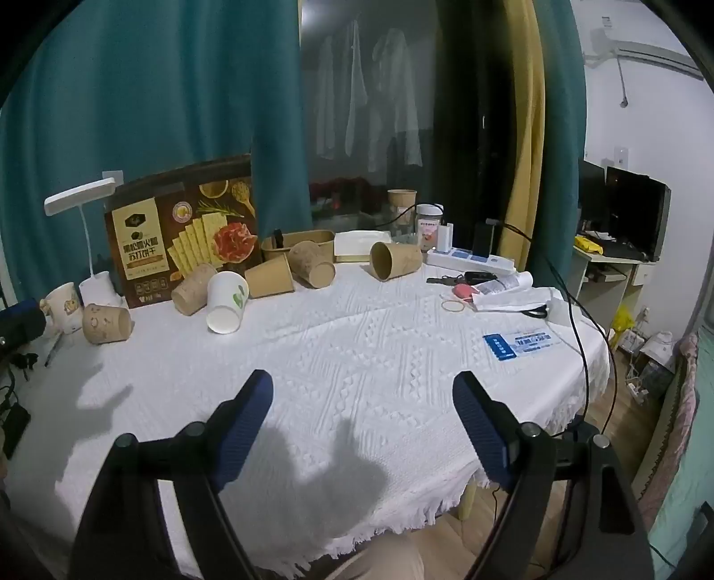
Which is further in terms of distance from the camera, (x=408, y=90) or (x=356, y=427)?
(x=408, y=90)

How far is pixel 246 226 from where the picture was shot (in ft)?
1.616

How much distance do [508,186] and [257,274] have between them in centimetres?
90.9

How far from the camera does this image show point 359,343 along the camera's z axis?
35.9 centimetres

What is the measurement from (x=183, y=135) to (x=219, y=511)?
2.264 feet

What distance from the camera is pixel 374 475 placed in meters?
0.198

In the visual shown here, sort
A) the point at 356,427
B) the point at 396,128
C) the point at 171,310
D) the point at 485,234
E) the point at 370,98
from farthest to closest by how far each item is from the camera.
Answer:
the point at 396,128, the point at 370,98, the point at 485,234, the point at 171,310, the point at 356,427

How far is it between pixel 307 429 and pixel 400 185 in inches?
42.08

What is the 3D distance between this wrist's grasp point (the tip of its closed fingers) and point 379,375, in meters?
0.185

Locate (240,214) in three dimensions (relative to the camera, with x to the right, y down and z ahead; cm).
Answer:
(-23.3, -16.4, 47.8)

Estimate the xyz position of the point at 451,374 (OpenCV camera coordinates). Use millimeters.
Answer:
(105, 88, 301)

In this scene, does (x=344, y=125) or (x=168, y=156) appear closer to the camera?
(x=168, y=156)

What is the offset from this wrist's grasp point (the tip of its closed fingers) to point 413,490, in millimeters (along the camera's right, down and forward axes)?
(41, 121, 53)

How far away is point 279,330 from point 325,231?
344 mm

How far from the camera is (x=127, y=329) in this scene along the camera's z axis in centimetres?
35.7

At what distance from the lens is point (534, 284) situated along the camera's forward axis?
0.939m

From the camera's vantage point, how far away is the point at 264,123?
0.484m

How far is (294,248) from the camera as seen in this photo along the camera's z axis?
0.523m

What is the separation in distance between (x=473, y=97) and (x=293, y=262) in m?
1.046

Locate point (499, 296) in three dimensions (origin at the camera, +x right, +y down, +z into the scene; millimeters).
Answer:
(236, -4, 429)

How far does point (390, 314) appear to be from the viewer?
422 mm

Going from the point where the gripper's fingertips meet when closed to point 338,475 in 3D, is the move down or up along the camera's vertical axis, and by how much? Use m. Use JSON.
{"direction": "down", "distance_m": 0.113}

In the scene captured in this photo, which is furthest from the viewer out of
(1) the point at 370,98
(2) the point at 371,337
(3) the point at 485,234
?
(1) the point at 370,98

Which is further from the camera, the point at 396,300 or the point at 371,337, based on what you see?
the point at 396,300

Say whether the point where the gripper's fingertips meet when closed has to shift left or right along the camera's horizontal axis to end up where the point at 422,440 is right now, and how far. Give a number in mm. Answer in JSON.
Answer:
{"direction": "right", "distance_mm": 56}

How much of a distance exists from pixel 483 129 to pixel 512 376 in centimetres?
102.0

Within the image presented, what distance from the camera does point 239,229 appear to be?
489 millimetres
